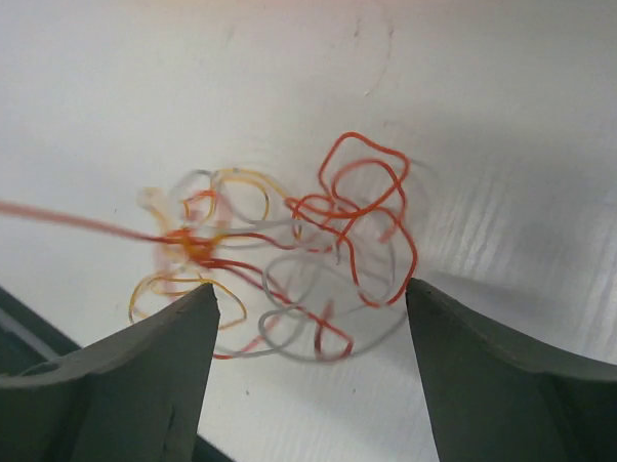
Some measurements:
I'd like to know which is nearer the camera: point <287, 420> or point <456, 456>.
=> Point <456, 456>.
I'd like to know which is nearer the camera: point <90, 289> or point <442, 171>.
=> Point <442, 171>.
I'd like to know which is nearer the camera: point <175, 394> or point <393, 6>.
=> Point <175, 394>.
Say the depth of point <348, 209>.
=> Approximately 19.0 cm.
If you measured straight from point <393, 6> to point <175, 394> with a ruler, what would you get?
=> Approximately 18.1 cm.
Based on this photo, what's the distance between point <456, 456> and point <348, 209>?
=> Approximately 11.6 cm.
